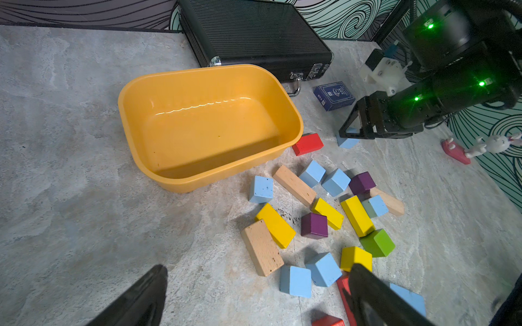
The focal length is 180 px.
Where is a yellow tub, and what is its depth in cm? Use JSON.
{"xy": [211, 121], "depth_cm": 32.4}
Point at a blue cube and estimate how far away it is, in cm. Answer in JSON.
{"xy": [296, 276], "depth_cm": 22.9}
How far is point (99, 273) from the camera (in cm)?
20.3
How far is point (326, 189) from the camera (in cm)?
33.4
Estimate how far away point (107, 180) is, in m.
0.245
